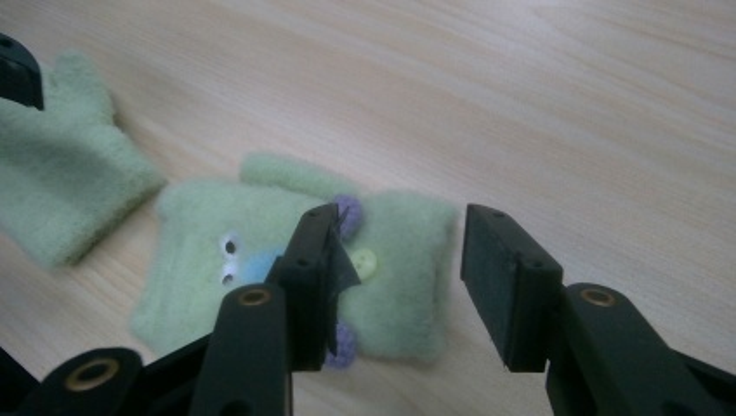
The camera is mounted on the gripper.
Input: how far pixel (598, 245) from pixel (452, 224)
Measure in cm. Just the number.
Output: 5.3
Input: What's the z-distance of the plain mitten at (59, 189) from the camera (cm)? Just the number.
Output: 16.7
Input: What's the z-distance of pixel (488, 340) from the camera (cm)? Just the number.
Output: 13.2
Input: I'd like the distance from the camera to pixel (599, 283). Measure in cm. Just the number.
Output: 13.4
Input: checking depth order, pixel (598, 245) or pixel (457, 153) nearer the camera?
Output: pixel (598, 245)
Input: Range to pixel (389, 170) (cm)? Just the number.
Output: 16.1
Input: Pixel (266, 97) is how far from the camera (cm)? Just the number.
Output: 18.4
